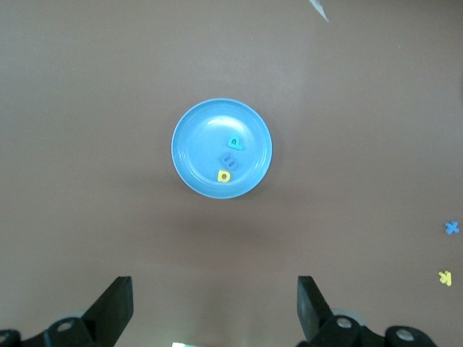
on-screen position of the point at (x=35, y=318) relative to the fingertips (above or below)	below
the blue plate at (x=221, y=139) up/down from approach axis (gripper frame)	10.2 cm up
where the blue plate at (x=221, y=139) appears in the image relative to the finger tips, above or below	above
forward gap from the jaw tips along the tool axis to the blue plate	41.0 cm
